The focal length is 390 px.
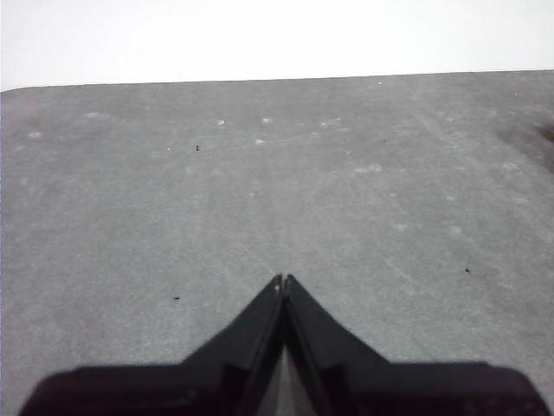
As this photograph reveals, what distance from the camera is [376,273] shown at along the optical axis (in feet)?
0.978

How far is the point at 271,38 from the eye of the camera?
66.3 centimetres

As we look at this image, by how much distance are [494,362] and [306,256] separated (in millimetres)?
143

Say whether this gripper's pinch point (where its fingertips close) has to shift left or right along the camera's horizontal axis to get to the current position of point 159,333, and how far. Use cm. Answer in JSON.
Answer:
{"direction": "left", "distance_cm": 7.9}

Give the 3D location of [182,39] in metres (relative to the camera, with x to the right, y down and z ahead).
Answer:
(-0.165, -0.276, 0.644)

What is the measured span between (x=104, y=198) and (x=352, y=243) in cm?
23.9

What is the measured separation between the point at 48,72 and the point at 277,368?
2.313 ft

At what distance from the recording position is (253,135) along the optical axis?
50.5 centimetres

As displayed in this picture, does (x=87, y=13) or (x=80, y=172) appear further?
(x=87, y=13)

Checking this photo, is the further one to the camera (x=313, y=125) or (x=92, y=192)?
(x=313, y=125)

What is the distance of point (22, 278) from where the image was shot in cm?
28.9

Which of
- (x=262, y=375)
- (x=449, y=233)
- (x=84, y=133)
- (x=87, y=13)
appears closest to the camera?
(x=262, y=375)

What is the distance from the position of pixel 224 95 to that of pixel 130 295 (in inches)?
16.80

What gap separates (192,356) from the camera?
82mm

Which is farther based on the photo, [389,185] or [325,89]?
[325,89]

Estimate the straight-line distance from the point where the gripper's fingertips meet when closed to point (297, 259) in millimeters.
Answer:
178

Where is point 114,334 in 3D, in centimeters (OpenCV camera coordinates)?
(-10.7, 8.0, 25.0)

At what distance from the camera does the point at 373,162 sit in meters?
0.448

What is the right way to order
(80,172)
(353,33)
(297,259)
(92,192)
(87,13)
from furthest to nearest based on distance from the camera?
(353,33)
(87,13)
(80,172)
(92,192)
(297,259)

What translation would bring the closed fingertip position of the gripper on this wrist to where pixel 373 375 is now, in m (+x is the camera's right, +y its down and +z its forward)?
(0.013, -0.004, -0.077)

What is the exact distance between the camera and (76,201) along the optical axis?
1.226ft

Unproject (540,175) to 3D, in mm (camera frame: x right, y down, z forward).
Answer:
(277, -36, 426)

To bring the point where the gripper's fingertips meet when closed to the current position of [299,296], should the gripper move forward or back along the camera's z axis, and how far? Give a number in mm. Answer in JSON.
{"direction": "back", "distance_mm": 20}

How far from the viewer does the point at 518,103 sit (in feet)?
2.008

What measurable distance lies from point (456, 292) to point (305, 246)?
0.383 feet

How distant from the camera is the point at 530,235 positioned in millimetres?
339

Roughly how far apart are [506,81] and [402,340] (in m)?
0.638
